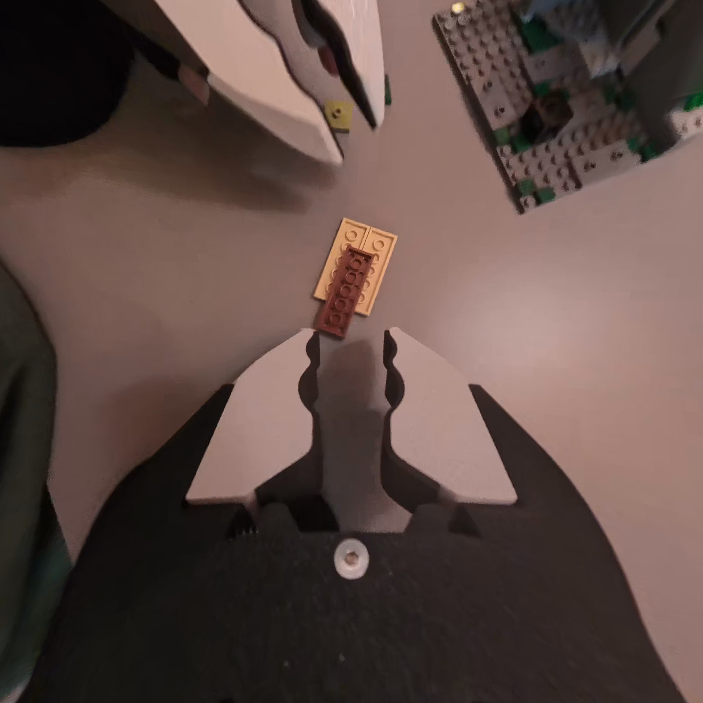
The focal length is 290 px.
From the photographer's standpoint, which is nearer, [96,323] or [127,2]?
[127,2]

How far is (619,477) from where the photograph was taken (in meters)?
0.159

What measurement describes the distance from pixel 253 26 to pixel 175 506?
0.482 feet

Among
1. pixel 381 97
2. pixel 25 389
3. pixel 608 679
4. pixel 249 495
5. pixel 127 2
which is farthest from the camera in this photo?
pixel 25 389

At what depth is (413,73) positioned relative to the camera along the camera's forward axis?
0.570 ft

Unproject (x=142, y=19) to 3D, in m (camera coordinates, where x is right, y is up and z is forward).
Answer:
(-0.066, 0.105, 0.093)

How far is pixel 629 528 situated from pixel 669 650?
0.208 feet

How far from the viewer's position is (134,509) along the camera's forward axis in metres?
0.060

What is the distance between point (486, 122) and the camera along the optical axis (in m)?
0.167

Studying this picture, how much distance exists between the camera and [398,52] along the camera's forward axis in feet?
0.573

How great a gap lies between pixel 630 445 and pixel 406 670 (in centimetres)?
18.8

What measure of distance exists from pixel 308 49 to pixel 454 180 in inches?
4.61

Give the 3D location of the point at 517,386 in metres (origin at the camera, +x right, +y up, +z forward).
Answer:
(0.091, -0.019, 0.162)

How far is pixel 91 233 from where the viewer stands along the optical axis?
0.169m

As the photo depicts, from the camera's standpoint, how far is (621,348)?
0.535 ft

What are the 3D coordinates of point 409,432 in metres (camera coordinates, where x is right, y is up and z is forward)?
(0.015, -0.021, 0.077)

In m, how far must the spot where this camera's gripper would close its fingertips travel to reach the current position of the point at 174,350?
0.101

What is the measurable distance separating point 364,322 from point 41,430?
0.182 m

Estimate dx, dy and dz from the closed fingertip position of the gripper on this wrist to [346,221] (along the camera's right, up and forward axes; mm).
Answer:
(-3, 64, 21)

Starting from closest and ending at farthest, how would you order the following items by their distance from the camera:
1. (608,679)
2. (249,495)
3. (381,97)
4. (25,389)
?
(608,679)
(249,495)
(381,97)
(25,389)

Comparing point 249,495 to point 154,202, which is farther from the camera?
point 154,202

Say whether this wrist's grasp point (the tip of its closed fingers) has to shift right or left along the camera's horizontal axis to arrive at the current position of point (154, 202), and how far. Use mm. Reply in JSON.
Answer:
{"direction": "left", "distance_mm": 113}

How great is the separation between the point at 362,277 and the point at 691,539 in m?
0.224

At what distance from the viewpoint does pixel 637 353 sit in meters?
0.163

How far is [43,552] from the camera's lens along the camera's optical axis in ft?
0.525

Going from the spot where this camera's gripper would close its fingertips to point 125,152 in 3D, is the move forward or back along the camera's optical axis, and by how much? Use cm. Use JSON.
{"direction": "forward", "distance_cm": 2.7}

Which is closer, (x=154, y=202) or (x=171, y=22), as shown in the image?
(x=171, y=22)
